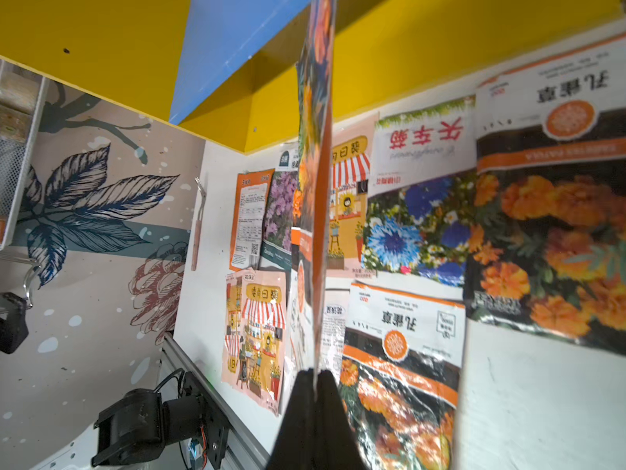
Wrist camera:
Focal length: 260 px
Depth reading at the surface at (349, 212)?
29.9 centimeters
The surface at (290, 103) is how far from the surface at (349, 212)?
21.5 centimeters
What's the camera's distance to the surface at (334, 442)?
6.5 centimeters
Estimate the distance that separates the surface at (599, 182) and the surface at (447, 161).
9.3 centimeters
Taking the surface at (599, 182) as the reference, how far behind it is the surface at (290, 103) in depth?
25.3 centimeters
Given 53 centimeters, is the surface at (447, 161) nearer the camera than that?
yes
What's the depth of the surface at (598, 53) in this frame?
16.6 centimeters
